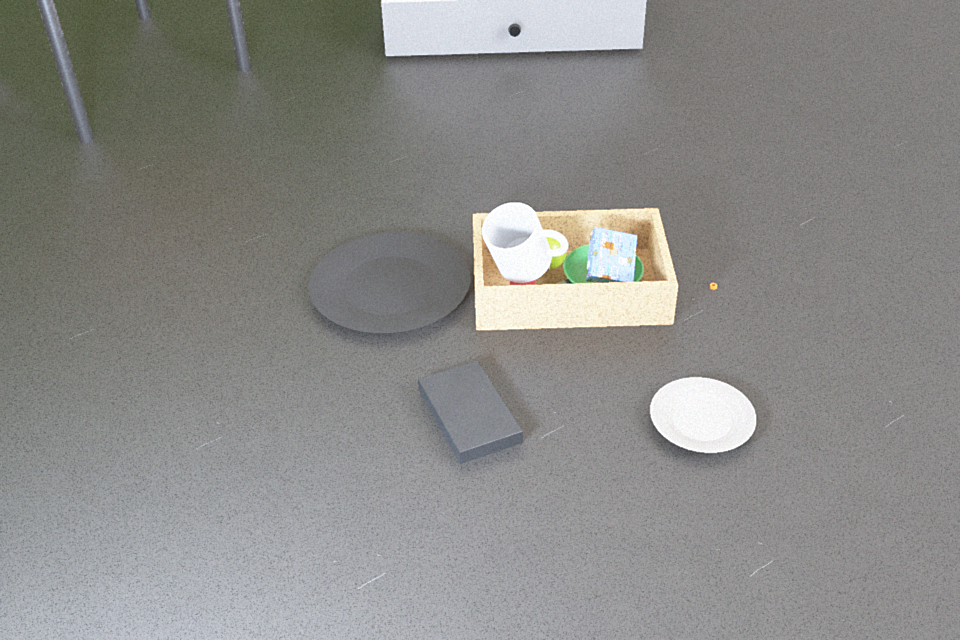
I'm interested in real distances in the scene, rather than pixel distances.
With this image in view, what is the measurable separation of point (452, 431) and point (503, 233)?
36.2cm

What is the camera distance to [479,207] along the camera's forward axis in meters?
1.888

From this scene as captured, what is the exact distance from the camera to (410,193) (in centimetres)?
192.5

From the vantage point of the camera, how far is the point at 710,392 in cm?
151.6

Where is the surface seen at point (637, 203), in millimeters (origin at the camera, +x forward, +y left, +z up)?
(1887, -276, 204)

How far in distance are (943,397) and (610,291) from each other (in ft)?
1.604

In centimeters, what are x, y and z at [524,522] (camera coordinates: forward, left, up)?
(136.1, -5.6, -25.6)

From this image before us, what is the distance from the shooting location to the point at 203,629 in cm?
125.2

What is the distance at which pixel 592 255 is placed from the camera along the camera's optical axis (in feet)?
5.429

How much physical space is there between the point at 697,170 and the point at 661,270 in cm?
38.0

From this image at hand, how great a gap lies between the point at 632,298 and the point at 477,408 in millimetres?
305

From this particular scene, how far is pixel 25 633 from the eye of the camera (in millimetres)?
1253

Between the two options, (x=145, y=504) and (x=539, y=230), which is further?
(x=539, y=230)

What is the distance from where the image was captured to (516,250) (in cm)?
157.4

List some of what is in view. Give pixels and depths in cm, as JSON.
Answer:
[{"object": "plate", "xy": [389, 282], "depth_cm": 172.7}]

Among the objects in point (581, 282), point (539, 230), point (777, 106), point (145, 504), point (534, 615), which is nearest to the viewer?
point (534, 615)

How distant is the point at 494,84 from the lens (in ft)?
7.287

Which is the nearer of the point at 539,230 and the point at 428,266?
the point at 539,230
